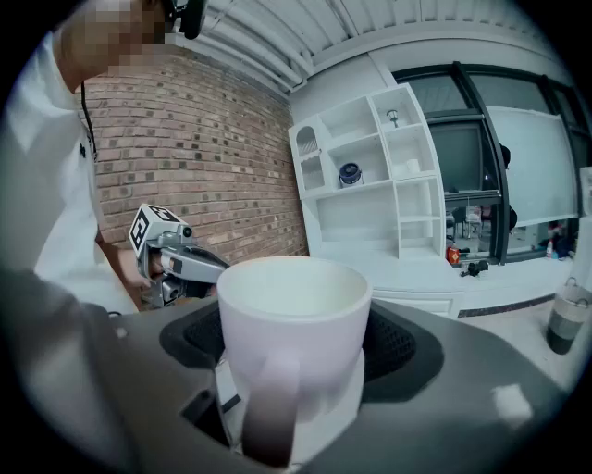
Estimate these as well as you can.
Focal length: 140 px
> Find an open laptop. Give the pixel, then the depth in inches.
Not found.
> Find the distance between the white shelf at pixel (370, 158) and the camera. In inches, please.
38.4 inches.
